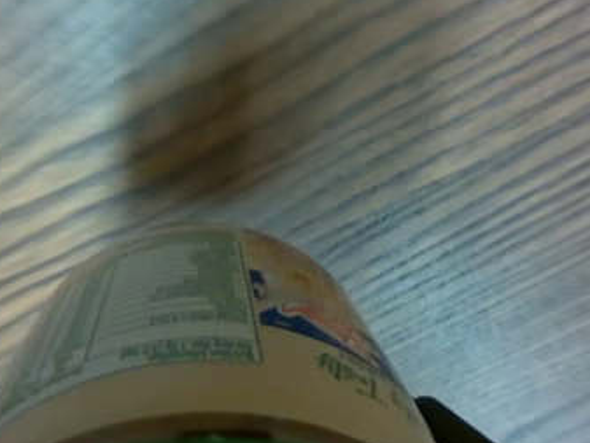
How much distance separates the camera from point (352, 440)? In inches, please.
2.5 in
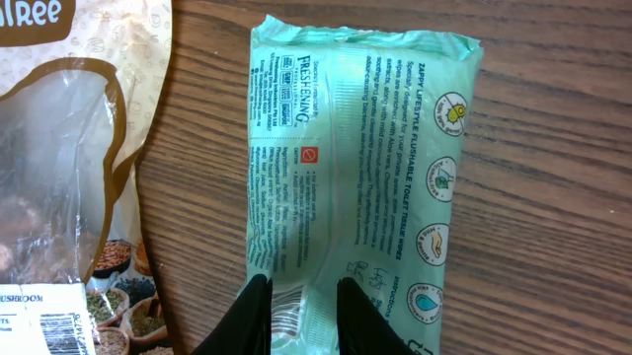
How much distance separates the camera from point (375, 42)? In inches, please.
3.8 in
